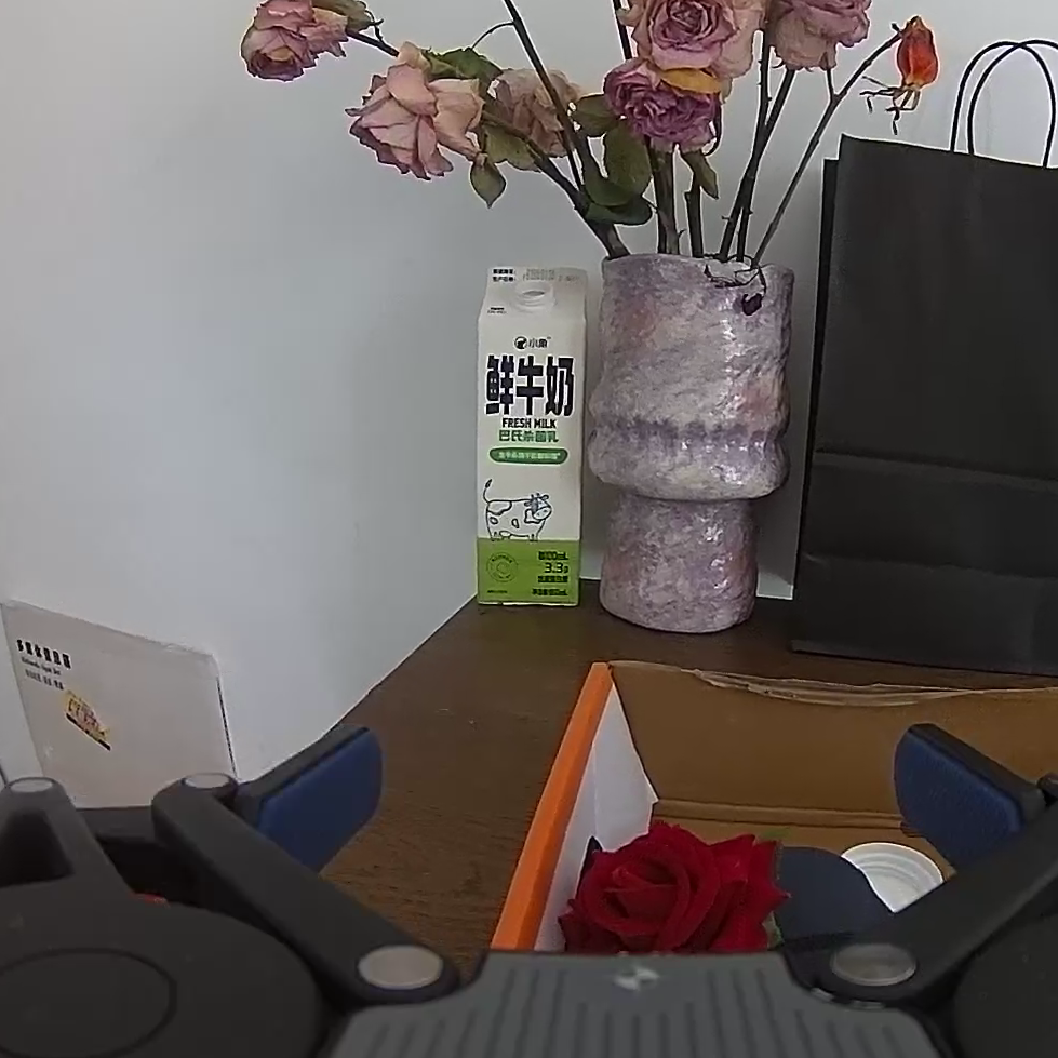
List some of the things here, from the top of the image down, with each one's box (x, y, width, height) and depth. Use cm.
- dried pink rose: [348, 44, 135, 135], 36.7 cm
- dried pink rose: [604, 59, 117, 91], 38.1 cm
- dried pink rose: [486, 69, 96, 88], 46.9 cm
- purple ceramic vase: [588, 254, 205, 378], 48.0 cm
- milk carton: [477, 268, 110, 337], 52.5 cm
- red rose: [560, 822, 228, 132], 17.9 cm
- white round lid: [843, 842, 100, 70], 27.1 cm

